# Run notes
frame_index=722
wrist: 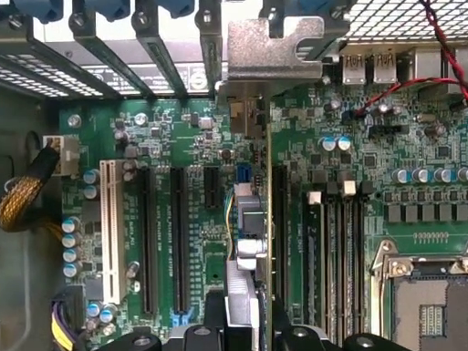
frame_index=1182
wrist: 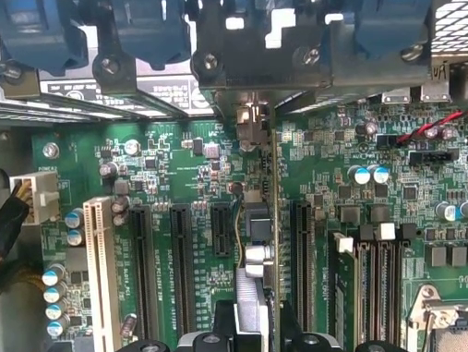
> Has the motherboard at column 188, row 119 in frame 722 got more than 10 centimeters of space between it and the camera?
Yes
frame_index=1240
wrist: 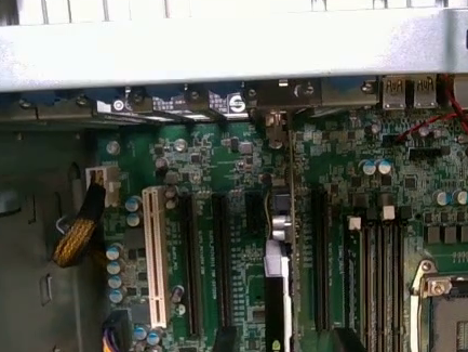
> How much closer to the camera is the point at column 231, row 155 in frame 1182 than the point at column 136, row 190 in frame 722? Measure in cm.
3.4 centimeters
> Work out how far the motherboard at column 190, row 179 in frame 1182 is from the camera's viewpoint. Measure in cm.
18.7 centimeters
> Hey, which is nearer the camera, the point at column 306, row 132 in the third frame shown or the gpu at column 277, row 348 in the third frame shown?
The gpu at column 277, row 348 in the third frame shown
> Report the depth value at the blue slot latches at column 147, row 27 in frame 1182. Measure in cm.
6.2 centimeters
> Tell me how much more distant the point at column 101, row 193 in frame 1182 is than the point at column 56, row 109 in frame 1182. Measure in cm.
6.3 centimeters
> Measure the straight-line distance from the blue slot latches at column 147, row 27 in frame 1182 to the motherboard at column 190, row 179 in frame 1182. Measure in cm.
12.8 centimeters
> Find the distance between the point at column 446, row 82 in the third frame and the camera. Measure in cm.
23.3 centimeters
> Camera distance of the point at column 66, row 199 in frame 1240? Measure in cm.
24.3 centimeters
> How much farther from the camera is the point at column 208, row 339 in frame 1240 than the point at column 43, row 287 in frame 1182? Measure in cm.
8.5 centimeters
